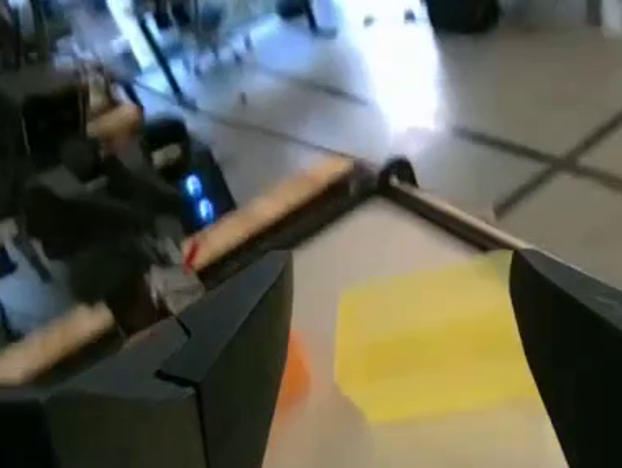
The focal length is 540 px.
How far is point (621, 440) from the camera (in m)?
0.073
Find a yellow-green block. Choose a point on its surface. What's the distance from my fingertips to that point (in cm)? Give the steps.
Where the fingertips would meet: pixel (416, 280), depth ≈ 10.9 cm
Yellow-green block: pixel (427, 350), depth ≈ 54.9 cm
Ahead = object depth − fingertip depth = 54.9 − 10.9 = 44.0 cm
Right of the fingertips ≈ 5.4 cm
Down from the fingertips ≈ 14.7 cm
Total distance = √(ahead² + right² + down²) = √(44.0² + 5.4² + 14.7²) = 46.7 cm
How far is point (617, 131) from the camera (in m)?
2.301
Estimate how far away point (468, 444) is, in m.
0.457
